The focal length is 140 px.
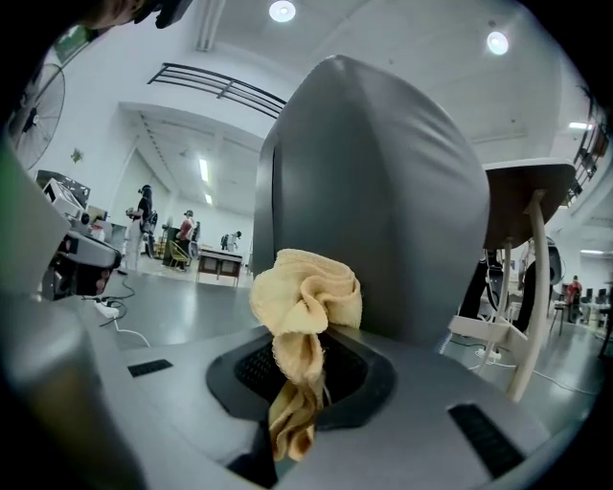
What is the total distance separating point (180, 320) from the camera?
711 millimetres

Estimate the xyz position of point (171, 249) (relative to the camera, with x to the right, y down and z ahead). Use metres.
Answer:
(-2.632, 0.010, 2.220)

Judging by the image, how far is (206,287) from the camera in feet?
5.155

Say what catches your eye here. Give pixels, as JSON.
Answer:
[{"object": "cloth", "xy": [306, 297]}]

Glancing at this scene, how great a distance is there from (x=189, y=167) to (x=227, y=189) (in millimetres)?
1492

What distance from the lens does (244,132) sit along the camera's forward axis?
6.064ft

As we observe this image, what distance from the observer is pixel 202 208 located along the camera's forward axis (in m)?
5.444

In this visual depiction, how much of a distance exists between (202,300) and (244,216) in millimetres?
5873

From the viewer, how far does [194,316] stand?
82.6 centimetres

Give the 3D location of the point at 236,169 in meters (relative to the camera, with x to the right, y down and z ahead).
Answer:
(-1.899, -2.121, 3.378)

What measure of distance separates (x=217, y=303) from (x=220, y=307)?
0.093 m

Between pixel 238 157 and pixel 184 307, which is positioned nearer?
pixel 184 307

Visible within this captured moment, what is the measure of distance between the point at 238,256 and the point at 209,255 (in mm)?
392

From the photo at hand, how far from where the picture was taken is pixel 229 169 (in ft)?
11.122

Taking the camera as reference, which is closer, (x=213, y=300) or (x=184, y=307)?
(x=184, y=307)

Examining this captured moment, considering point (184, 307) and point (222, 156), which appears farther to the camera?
point (222, 156)

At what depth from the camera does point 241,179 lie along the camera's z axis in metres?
3.869

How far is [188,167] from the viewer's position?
10.781 feet
